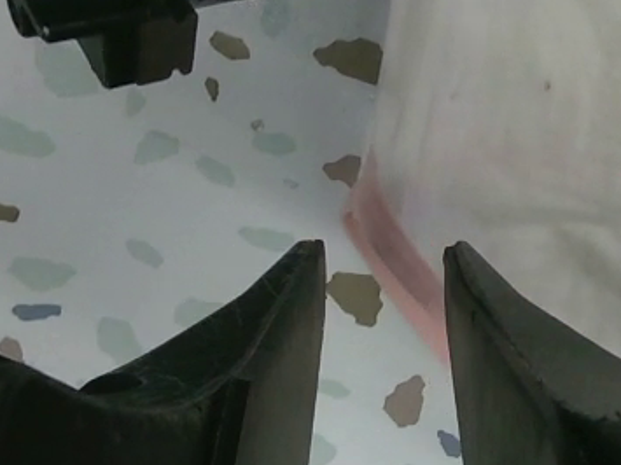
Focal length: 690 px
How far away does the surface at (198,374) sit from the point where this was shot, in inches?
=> 3.2 in, roughly.
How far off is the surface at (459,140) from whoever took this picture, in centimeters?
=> Looks like 17.2 cm.
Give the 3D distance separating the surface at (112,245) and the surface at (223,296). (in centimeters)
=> Somewhere around 3.5 cm.
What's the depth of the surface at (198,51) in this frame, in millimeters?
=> Around 174 mm.
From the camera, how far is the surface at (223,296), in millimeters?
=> I'd say 209 mm.
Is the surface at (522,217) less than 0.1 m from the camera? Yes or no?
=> No
